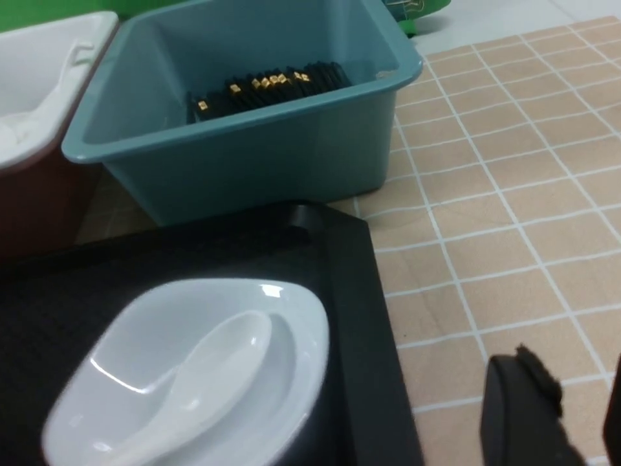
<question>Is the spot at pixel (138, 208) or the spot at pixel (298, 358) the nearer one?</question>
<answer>spot at pixel (298, 358)</answer>
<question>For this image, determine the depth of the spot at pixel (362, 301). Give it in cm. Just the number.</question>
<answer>30</answer>
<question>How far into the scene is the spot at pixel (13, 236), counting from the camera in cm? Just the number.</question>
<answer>42</answer>
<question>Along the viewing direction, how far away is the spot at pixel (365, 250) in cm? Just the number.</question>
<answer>33</answer>
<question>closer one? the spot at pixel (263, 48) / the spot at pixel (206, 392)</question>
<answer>spot at pixel (206, 392)</answer>
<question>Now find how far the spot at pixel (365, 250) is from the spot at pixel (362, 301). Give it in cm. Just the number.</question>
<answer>4</answer>
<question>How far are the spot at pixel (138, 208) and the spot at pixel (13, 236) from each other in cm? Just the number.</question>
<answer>9</answer>
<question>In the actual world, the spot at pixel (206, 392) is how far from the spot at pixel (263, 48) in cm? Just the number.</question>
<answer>41</answer>
